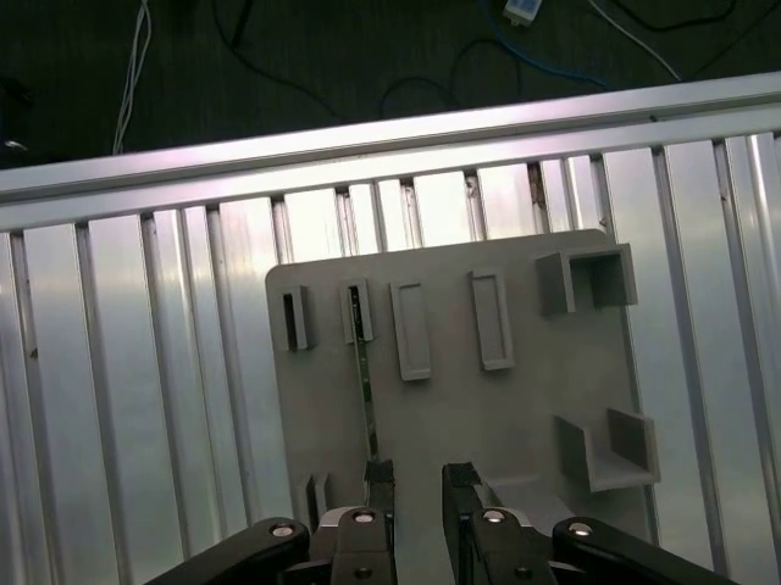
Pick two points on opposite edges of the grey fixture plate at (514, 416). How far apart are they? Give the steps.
True size ~ 20.8 cm
Opposite edges: (285, 434), (631, 391)
Apparent size = sqrt((631 - 285)**2 + (434 - 391)**2) = 349 px
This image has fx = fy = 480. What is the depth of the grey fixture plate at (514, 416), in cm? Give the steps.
Depth = focal length * true size / apparent size = 480 * 20.8 / 349 = 28.6 cm
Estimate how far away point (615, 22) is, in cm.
116.7
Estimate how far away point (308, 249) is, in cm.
29.4
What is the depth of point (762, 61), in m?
1.180
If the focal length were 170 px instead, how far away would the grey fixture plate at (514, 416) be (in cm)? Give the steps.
Depth = focal length * true size / apparent size = 170 * 20.8 / 349 = 10.1 cm
